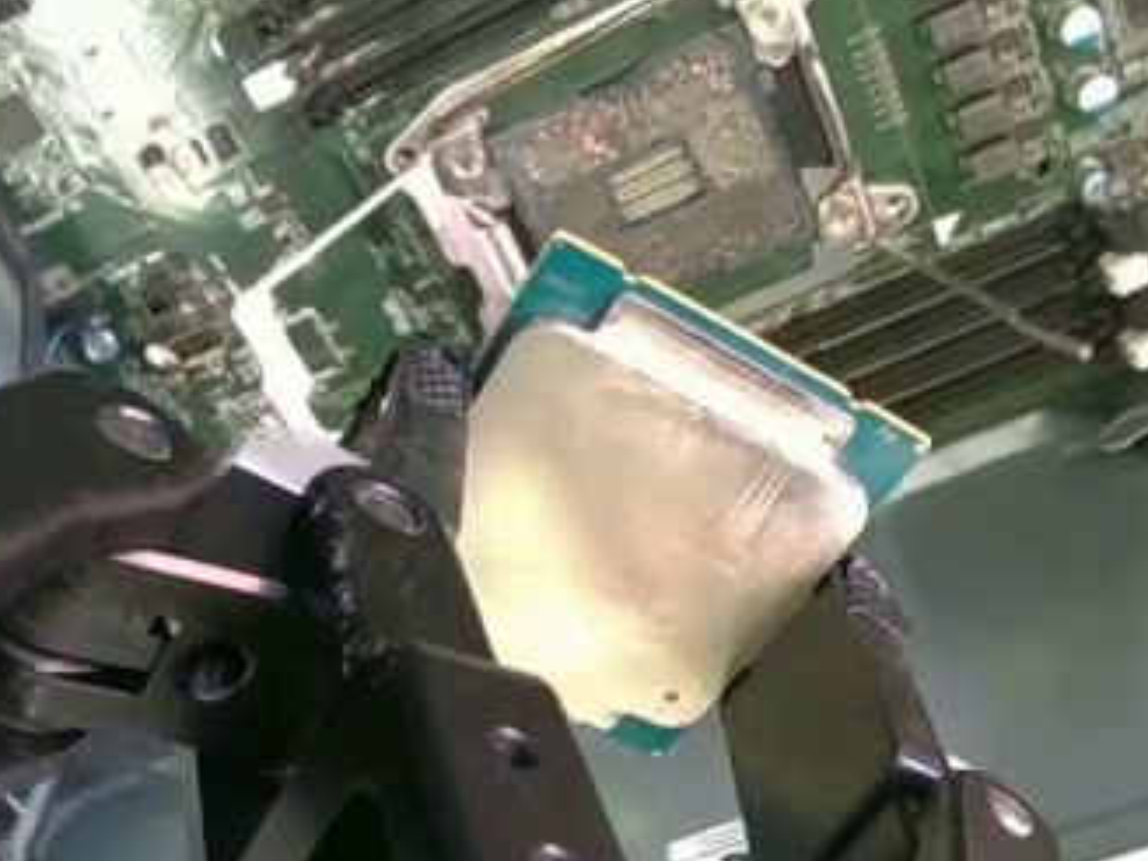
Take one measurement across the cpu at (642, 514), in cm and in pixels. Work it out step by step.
Physical size: about 4.1 cm
Edges: (466, 412), (796, 603)
Apparent size = sqrt((796 - 466)^2 + (603 - 412)^2) = 381 px
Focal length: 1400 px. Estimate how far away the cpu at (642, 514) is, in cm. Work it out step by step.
Distance from the camera = focal length * physical size / apparent size = 1400 * 4.1 / 381 = 15.1 cm
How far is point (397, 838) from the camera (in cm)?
8.3
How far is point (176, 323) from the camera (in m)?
0.327
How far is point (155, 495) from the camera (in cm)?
10.0
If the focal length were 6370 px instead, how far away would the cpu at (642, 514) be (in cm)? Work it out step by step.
Distance from the camera = focal length * physical size / apparent size = 6370 * 4.1 / 381 = 68.5 cm
